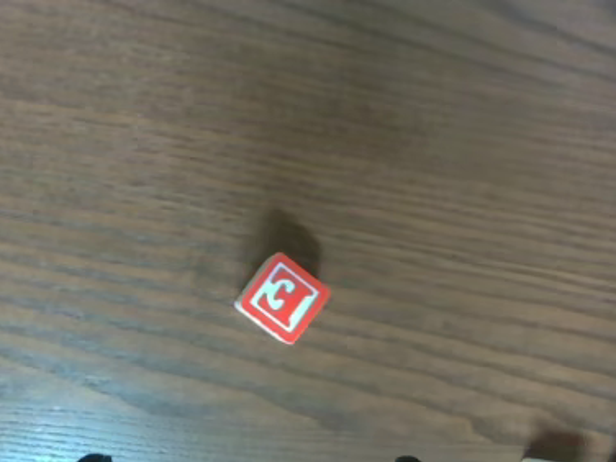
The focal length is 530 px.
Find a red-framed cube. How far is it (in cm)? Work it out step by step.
Position in the image: (280, 302)
Edges: (255, 277), (312, 320)
Apparent size = sqrt((312 - 255)^2 + (320 - 277)^2) = 71 px
Real size ≈ 3.1 cm
Depth = focal length * real size / apparent size = 530 * 3.1 / 71 = 23.1 cm
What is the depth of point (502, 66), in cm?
27.5
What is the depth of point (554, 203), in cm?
27.6
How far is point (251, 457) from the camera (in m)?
0.26
